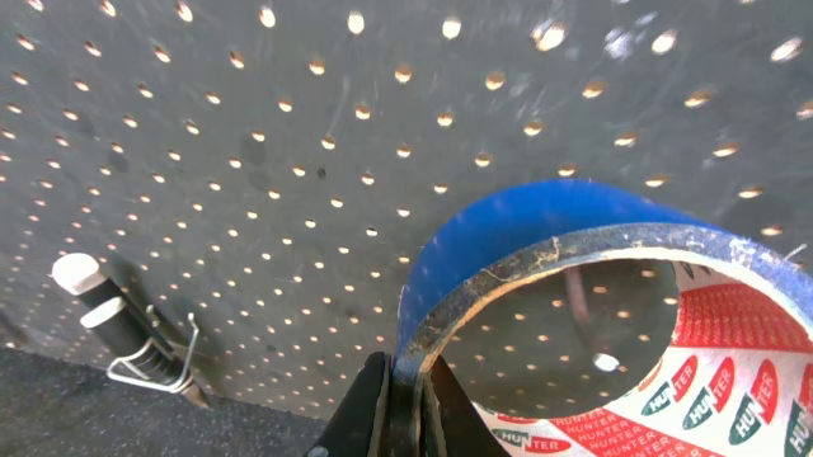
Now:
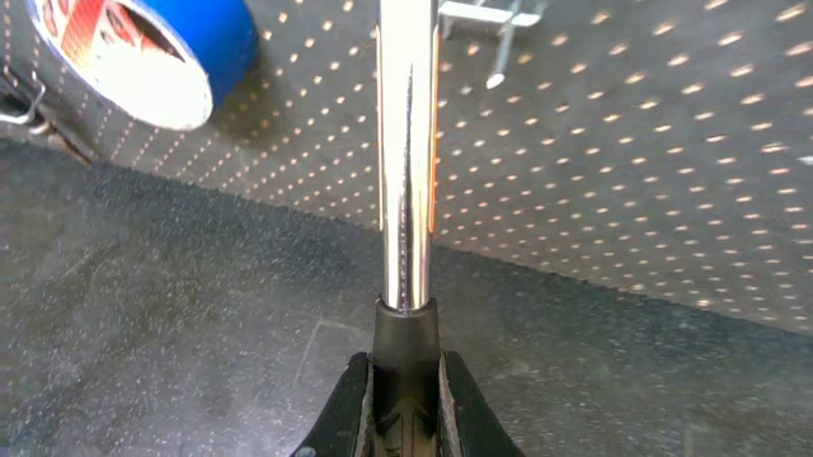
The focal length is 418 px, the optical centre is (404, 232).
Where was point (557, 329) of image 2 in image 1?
out of view
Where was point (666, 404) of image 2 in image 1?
out of view
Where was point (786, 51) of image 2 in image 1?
out of view
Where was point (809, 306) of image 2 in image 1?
out of view
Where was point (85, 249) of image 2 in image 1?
out of view
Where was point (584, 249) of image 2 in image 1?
out of view
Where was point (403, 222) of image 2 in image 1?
moved
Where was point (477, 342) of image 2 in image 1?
out of view
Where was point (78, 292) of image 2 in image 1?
out of view
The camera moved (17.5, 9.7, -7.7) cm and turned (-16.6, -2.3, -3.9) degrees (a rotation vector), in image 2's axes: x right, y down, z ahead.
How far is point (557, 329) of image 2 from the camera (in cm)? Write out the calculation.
Same point in image 1: out of view, so can't triangulate
Depth ≈ 34.7 cm
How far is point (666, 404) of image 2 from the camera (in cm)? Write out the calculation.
Same point in image 1: out of view, so can't triangulate
Depth ≈ 32.0 cm
